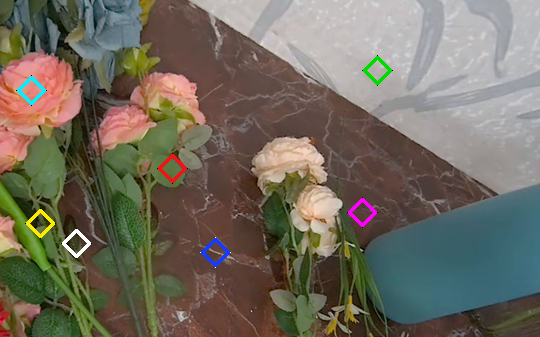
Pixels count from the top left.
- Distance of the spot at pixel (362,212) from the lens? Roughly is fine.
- Close to 58 centimeters.
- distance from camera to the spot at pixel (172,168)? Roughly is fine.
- 40 centimeters.
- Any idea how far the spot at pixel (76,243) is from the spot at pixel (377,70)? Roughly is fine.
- It's about 45 centimeters.
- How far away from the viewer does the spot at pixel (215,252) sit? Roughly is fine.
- The spot at pixel (215,252) sits about 45 centimeters away.
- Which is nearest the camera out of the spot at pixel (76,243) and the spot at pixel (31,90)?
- The spot at pixel (31,90), it seems.
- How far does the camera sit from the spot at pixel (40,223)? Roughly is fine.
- Depth: 34 centimeters.
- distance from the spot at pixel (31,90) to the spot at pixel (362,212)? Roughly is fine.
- roughly 42 centimeters
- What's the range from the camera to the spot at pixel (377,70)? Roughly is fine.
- Roughly 64 centimeters from the viewpoint.
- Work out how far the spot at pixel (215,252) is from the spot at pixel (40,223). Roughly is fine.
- roughly 18 centimeters
